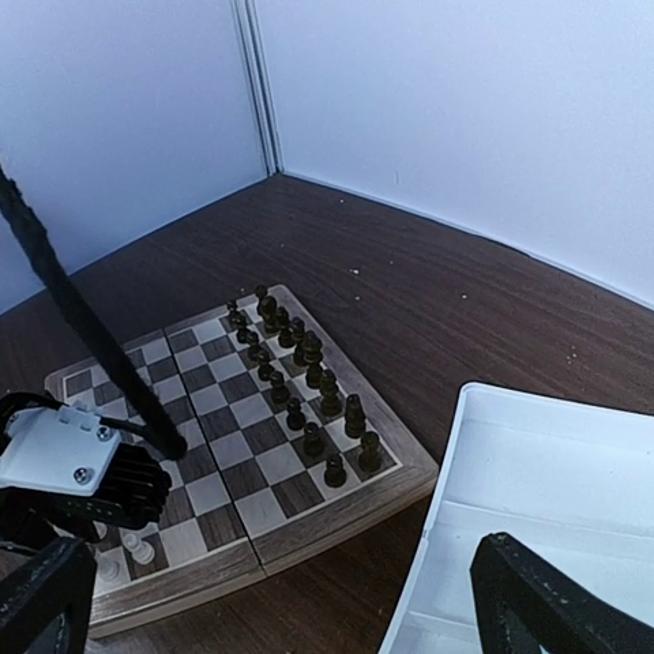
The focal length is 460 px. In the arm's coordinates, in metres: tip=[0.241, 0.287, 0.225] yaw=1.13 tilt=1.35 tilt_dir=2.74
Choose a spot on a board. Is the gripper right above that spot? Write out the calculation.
Board: pixel (252, 510)
Where the gripper would land: below the picture
Error right in the picture ≈ -0.051 m
Error up in the picture ≈ 0.127 m
Picture right, in the arm's axes = (cos(yaw), sin(yaw)) = (cos(1.13), sin(1.13)) = (0.427, 0.904)
Picture up, in the arm's axes = (-sin(yaw), cos(yaw)) = (-0.904, 0.427)
Move = error right · picture right + error up · picture up = -0.051 · (0.427, 0.904) + 0.127 · (-0.904, 0.427) = (-0.137, 0.008) m
Goal = tip + move = (0.241, 0.287) + (-0.137, 0.008) = (0.104, 0.295) m
Distance to move = √((-0.137)² + 0.008²) = 0.137 m
Lined up (within 0.02 m)? 0.137 ≥ 0.02, so no
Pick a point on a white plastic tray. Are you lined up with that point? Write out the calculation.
White plastic tray: pixel (598, 487)
Where the gripper would land: below the picture
Error right in the picture ≈ 0.214 m
Error up in the picture ≈ 0.111 m
Picture right, in the arm's axes = (cos(yaw), sin(yaw)) = (cos(1.13), sin(1.13)) = (0.427, 0.904)
Picture up, in the arm's axes = (-sin(yaw), cos(yaw)) = (-0.904, 0.427)
Move = error right · picture right + error up · picture up = 0.214 · (0.427, 0.904) + 0.111 · (-0.904, 0.427) = (-0.009, 0.241) m
Goal = tip + move = (0.241, 0.287) + (-0.009, 0.241) = (0.232, 0.528) m
Distance to move = √((-0.009)² + 0.241²) = 0.241 m
Lined up (within 0.02 m)? 0.241 ≥ 0.02, so no
